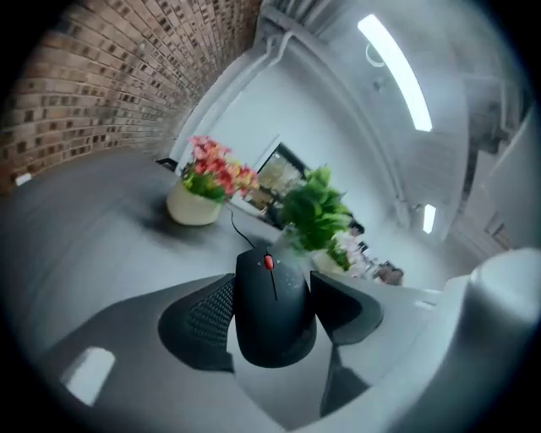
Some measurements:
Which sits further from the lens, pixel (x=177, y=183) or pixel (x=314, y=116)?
Pixel (x=314, y=116).
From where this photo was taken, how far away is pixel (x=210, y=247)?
~23.2 cm.
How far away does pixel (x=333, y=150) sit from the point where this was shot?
~198.3 cm.
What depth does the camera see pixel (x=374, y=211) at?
~306.9 cm.
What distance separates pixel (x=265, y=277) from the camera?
~8.6 cm.
